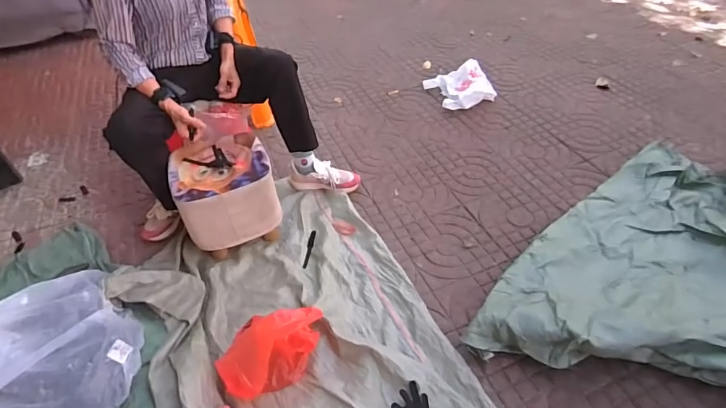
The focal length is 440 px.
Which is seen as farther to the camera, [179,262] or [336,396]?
[179,262]

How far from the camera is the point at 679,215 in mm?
1166

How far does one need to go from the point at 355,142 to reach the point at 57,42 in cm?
184.6

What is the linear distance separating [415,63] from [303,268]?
3.786ft

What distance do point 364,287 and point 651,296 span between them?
2.127 ft

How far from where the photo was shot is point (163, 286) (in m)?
1.09

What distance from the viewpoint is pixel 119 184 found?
4.804 feet

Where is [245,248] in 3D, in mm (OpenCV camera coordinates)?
(-333, 126, 1229)

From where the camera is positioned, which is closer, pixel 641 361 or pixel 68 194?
pixel 641 361

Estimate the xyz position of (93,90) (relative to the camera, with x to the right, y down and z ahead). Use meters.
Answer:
(-1.171, -0.493, 1.885)

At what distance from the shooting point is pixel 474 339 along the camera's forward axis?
941mm

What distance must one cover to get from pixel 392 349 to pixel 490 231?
1.486ft

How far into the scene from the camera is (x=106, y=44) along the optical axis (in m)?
1.07

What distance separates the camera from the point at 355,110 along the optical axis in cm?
169.1

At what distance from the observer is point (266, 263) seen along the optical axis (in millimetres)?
1197

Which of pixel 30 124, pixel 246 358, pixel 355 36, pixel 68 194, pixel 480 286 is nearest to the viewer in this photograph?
pixel 246 358

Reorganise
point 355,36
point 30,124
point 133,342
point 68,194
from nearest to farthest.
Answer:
1. point 133,342
2. point 68,194
3. point 30,124
4. point 355,36

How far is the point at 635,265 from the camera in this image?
3.587ft

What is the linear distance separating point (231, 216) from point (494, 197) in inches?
30.23

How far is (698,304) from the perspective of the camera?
958mm

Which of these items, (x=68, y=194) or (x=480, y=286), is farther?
(x=68, y=194)

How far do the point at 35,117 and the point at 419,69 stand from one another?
1586mm

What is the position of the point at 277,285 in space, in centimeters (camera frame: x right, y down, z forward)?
(-22.5, 21.4, 114.6)
